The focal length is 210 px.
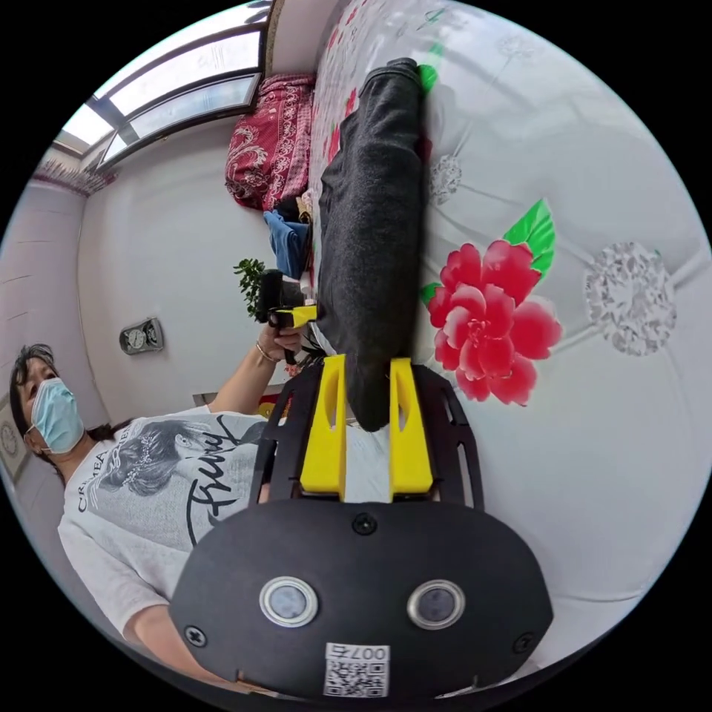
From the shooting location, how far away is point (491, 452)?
0.07 metres

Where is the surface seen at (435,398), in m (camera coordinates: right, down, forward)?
(0.034, 0.015, 0.087)

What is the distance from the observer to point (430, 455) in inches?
2.63

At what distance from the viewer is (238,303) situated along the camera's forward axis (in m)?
1.34

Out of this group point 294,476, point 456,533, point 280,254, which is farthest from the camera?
point 280,254

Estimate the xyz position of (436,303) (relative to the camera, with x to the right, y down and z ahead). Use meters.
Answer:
(0.041, -0.032, 0.101)

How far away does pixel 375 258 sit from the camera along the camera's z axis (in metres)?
0.10

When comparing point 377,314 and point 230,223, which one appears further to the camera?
point 230,223

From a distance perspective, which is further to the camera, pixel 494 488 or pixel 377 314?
pixel 377 314

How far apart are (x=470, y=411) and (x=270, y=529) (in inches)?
3.51

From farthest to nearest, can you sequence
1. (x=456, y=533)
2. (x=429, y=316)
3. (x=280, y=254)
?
(x=280, y=254) → (x=429, y=316) → (x=456, y=533)

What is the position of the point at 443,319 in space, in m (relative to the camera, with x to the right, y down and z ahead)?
(0.043, -0.023, 0.098)

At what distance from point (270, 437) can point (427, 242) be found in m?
0.12

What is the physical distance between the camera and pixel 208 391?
1447 mm

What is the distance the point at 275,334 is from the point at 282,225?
47.9cm

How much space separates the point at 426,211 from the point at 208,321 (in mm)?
1707

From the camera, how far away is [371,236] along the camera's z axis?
0.10 meters

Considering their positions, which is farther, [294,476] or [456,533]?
[294,476]

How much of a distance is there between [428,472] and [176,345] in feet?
6.20

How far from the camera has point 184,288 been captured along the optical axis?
1.17 m

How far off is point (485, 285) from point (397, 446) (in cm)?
7.1

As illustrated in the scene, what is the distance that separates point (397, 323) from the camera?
0.11 metres

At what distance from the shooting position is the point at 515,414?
0.06m
